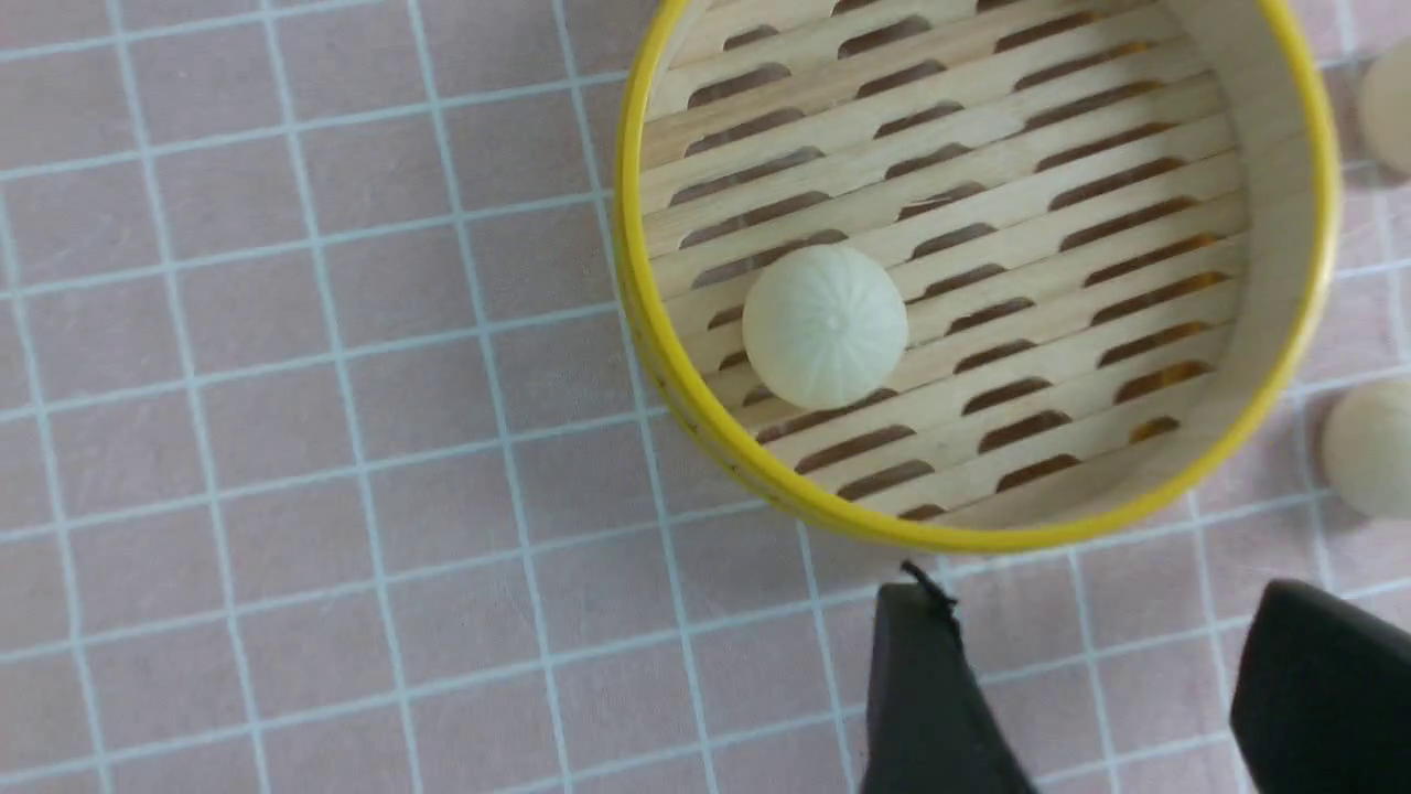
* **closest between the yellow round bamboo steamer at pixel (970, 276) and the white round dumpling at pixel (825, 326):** the white round dumpling
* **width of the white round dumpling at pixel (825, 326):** 45 mm
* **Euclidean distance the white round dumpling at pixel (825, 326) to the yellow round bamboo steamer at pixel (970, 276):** 70 mm
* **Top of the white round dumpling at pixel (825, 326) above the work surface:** 67 mm
